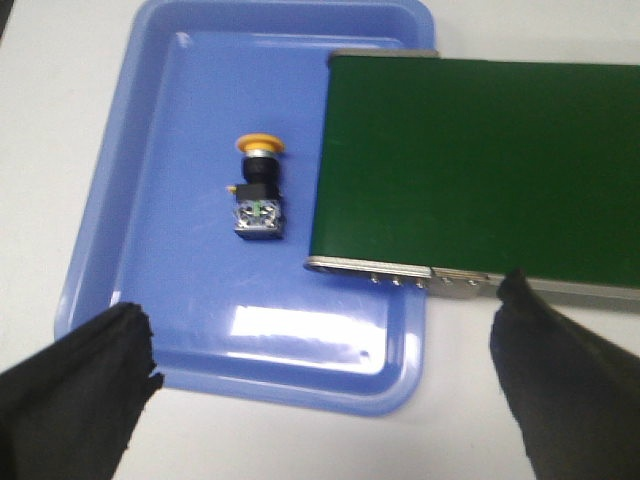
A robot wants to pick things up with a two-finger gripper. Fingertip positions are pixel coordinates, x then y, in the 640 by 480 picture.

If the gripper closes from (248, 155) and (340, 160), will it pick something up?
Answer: No

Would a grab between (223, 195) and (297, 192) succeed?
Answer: Yes

